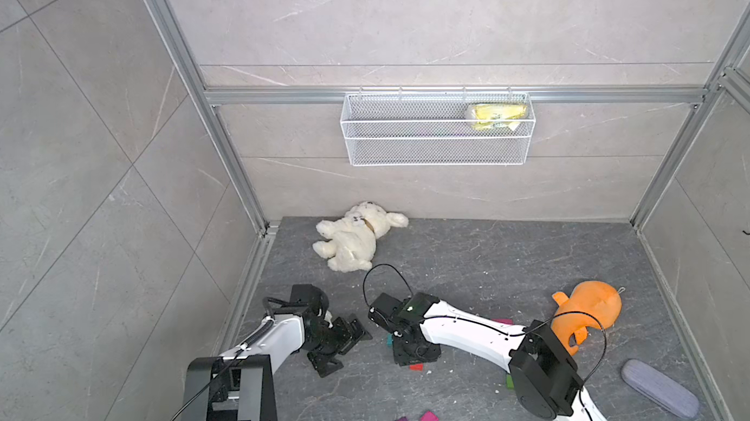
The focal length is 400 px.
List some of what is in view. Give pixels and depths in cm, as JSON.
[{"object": "white plush dog", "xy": [348, 245], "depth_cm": 104.3}, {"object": "pink cube block", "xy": [429, 420], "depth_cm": 84.6}]
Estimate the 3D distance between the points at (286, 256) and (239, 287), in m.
0.162
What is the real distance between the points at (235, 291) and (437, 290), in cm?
58.1
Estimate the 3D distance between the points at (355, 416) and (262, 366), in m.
0.445
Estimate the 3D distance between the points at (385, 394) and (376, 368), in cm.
6.6
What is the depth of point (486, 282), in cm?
109.5
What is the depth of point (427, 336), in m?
0.682
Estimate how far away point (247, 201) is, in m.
1.176
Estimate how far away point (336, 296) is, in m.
1.064
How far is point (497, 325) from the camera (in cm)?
62.5
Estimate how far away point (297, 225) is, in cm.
124.0
